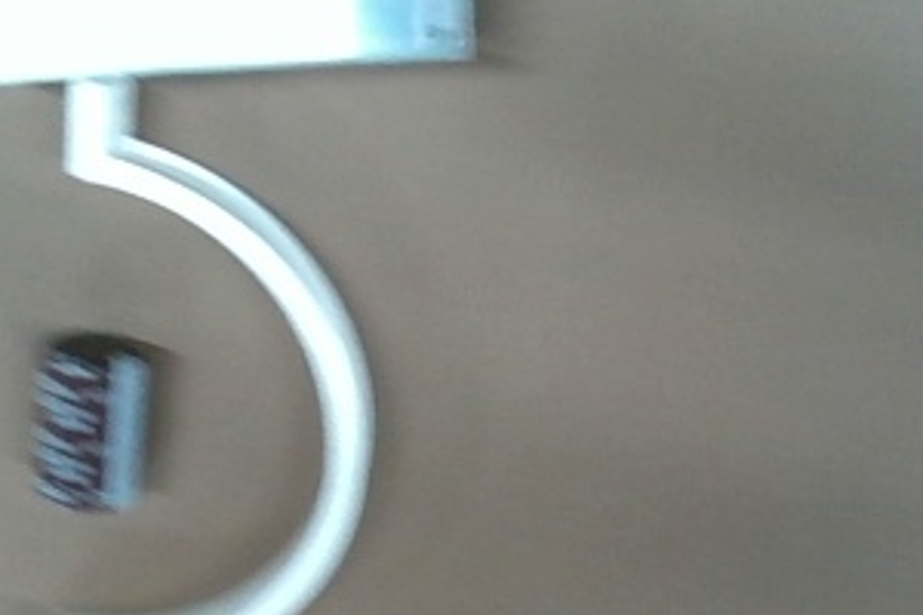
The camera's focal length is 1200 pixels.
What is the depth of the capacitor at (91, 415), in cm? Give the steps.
True span ≈ 5.1 cm
Opposite edges: (83, 512), (98, 337)
Span in the image = √((98 - 83)² + (512 - 337)²) = 176 px
Distance from the camera = focal length · true span / span in the image = 1200 · 5.1 / 176 = 34.8 cm
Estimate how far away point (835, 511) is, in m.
0.376
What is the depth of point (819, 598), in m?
0.388
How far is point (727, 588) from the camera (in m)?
0.388
